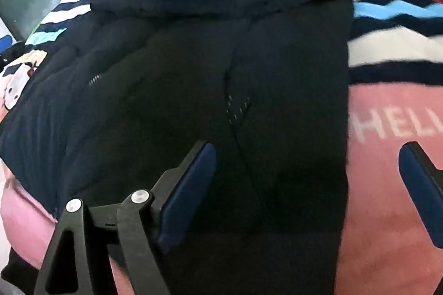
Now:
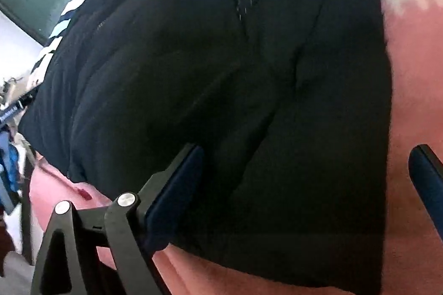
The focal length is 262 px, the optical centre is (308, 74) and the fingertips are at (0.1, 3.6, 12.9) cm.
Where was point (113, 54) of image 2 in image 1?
[109, 128]
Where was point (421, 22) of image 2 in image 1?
[377, 149]
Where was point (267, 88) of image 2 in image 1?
[251, 200]
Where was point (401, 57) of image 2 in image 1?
[356, 177]
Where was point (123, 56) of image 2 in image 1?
[121, 135]
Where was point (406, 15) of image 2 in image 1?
[366, 142]
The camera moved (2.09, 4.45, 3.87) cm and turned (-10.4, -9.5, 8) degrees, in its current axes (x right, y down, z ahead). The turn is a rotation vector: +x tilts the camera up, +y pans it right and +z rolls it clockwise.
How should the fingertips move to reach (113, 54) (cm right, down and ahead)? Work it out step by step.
Match in image 1: (109, 128)
Lens distortion: large, but it mostly cancels out here
Corrected for the turn = (109, 128) rotated by (10.4, 9.5, -8) degrees = (179, 98)
Shift in x = 179 - 113 = 66 px
Pixels from centre = 179 - 308 = -129 px
Depth = (focal length × move right - pixels from centre × move ahead) / shift = (262 × 2.09 - (-129) × 3.87) / 66 = (547.58 - (-499.23)) / 66 = 1046.81 / 66 = 15.9 cm
Right of the camera ≈ -15.0 cm
Down from the camera ≈ -1.5 cm
From the fingertips = (right, down, depth) - fingertips = (-15.0, -1.5, 15.9) - (0.1, 3.6, 12.9) = (-15.1, -5.1, 3.0) cm
If I closed now, would that point be between the fingertips? no
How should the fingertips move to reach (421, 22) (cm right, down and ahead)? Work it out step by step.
Match in image 1: (377, 149)
Lens distortion: too large to triangulate
Depth by eye ≈ 14.7 cm
Right of the camera ≈ 6.9 cm
Down from the camera ≈ -3.1 cm
From the fingertips = (right, down, depth) - fingertips = (6.9, -3.1, 14.7) - (0.1, 3.6, 12.9) = (6.8, -6.7, 1.8) cm
If I closed now, would that point be between the fingertips? no
